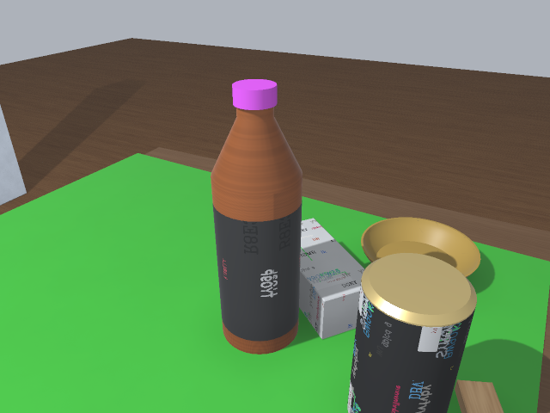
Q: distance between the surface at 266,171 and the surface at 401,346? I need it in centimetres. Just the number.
14

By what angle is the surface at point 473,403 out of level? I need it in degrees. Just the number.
0

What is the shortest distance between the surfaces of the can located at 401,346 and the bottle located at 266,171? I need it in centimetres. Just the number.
7

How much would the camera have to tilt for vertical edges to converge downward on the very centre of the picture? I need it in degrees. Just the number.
61

